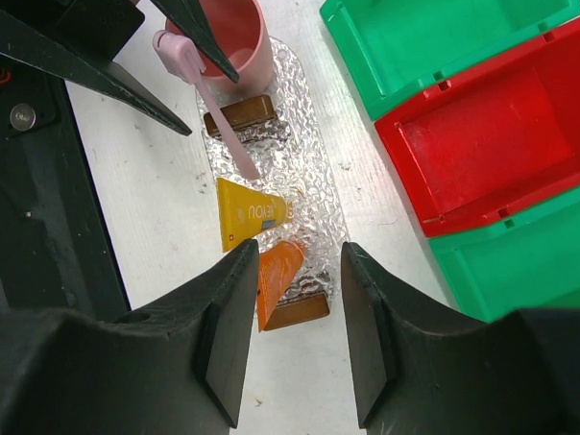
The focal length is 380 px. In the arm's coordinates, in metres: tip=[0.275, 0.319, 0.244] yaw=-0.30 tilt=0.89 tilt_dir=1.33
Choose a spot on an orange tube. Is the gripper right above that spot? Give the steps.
Orange tube: at (282, 261)
Going straight down, the gripper lands at: (318, 225)
Offset right in the image ≈ -0.022 m
Offset up in the image ≈ -0.021 m
Image right, in the arm's axes = (cos(yaw), sin(yaw)) = (cos(-0.30), sin(-0.30)) = (0.955, -0.296)
Image up, in the arm's axes = (-sin(yaw), cos(yaw)) = (0.296, 0.955)
Move = offset right * image right + offset up * image up = -0.022 * (0.955, -0.296) + (-0.021) * (0.296, 0.955) = (-0.027, -0.014) m
New position = tip + move = (0.275, 0.319) + (-0.027, -0.014) = (0.248, 0.305) m
Length of the move = sqrt((-0.027)^2 + (-0.014)^2) = 0.030 m
Lined up (within 0.02 m)? 0.030 >= 0.02, so no
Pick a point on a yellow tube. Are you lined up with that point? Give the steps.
Yellow tube: at (251, 211)
Going straight down, the gripper lands at: (318, 225)
Offset right in the image ≈ -0.043 m
Offset up in the image ≈ 0.014 m
Image right, in the arm's axes = (cos(yaw), sin(yaw)) = (cos(-0.30), sin(-0.30)) = (0.955, -0.296)
Image up, in the arm's axes = (-sin(yaw), cos(yaw)) = (0.296, 0.955)
Move = offset right * image right + offset up * image up = -0.043 * (0.955, -0.296) + 0.014 * (0.296, 0.955) = (-0.037, 0.026) m
New position = tip + move = (0.275, 0.319) + (-0.037, 0.026) = (0.238, 0.345) m
Length of the move = sqrt((-0.037)^2 + 0.026^2) = 0.045 m
Lined up (within 0.02 m)? 0.045 >= 0.02, so no
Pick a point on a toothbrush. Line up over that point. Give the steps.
Toothbrush: at (176, 50)
Going straight down, the gripper lands at: (318, 225)
Offset right in the image ≈ -0.071 m
Offset up in the image ≈ 0.102 m
Image right, in the arm's axes = (cos(yaw), sin(yaw)) = (cos(-0.30), sin(-0.30)) = (0.955, -0.296)
Image up, in the arm's axes = (-sin(yaw), cos(yaw)) = (0.296, 0.955)
Move = offset right * image right + offset up * image up = -0.071 * (0.955, -0.296) + 0.102 * (0.296, 0.955) = (-0.038, 0.118) m
New position = tip + move = (0.275, 0.319) + (-0.038, 0.118) = (0.237, 0.437) m
Length of the move = sqrt((-0.038)^2 + 0.118^2) = 0.124 m
Lined up to begin with (within 0.02 m)? 0.124 >= 0.02, so no
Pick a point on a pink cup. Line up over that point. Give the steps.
Pink cup: at (231, 8)
Going straight down, the gripper lands at: (318, 225)
Offset right in the image ≈ -0.072 m
Offset up in the image ≈ 0.188 m
Image right, in the arm's axes = (cos(yaw), sin(yaw)) = (cos(-0.30), sin(-0.30)) = (0.955, -0.296)
Image up, in the arm's axes = (-sin(yaw), cos(yaw)) = (0.296, 0.955)
Move = offset right * image right + offset up * image up = -0.072 * (0.955, -0.296) + 0.188 * (0.296, 0.955) = (-0.013, 0.201) m
New position = tip + move = (0.275, 0.319) + (-0.013, 0.201) = (0.262, 0.520) m
Length of the move = sqrt((-0.013)^2 + 0.201^2) = 0.201 m
Lined up to begin with (within 0.02 m)? 0.201 >= 0.02, so no
